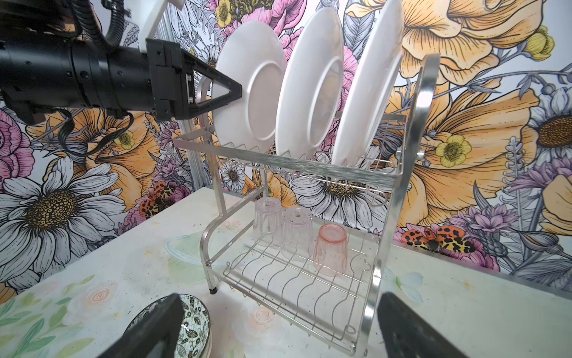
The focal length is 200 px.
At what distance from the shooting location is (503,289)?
43.3 cm

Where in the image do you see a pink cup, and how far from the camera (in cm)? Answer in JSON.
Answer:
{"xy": [331, 249], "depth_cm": 38.9}

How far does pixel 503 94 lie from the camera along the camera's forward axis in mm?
368

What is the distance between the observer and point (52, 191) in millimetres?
533

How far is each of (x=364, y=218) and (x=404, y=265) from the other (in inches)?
6.13

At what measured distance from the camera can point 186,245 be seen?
58.7cm

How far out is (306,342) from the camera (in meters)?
0.364

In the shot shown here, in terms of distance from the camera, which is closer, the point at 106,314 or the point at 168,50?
the point at 168,50

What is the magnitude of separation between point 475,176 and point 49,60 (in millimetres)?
674

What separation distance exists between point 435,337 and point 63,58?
11.59 inches

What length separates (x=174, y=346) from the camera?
0.085 m

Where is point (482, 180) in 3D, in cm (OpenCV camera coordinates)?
(43.7, -2.0, 43.2)

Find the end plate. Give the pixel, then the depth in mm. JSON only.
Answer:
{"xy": [247, 92], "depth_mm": 276}

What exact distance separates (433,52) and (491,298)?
484 mm

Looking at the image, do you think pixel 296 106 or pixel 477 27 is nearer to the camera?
pixel 296 106

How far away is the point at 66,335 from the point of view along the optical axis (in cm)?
39.2

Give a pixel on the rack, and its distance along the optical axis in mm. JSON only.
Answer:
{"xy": [418, 124], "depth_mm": 192}

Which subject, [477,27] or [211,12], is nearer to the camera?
[477,27]

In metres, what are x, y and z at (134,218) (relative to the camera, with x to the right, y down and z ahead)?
(-0.528, 0.098, 0.727)

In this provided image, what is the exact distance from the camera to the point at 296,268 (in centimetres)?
49.7
